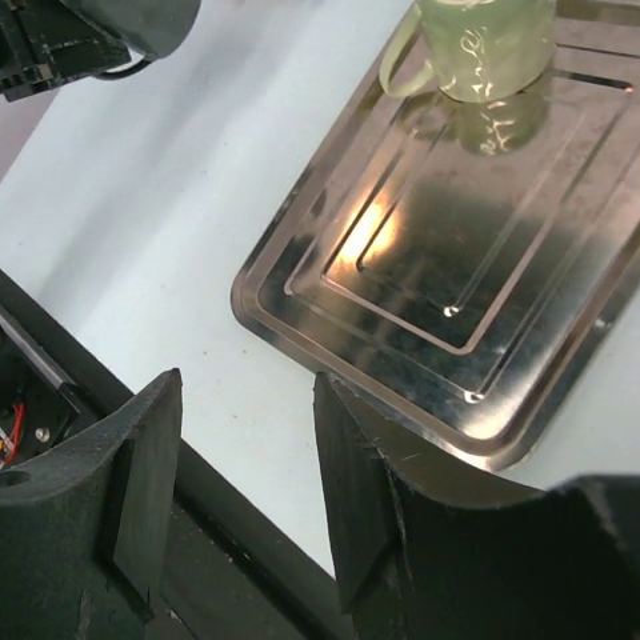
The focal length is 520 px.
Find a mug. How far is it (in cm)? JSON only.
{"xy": [492, 47], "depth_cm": 34.9}
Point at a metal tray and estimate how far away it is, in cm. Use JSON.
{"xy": [454, 252], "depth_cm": 37.4}
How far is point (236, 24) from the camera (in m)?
0.56
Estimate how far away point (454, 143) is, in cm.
40.0
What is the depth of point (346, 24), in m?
0.49
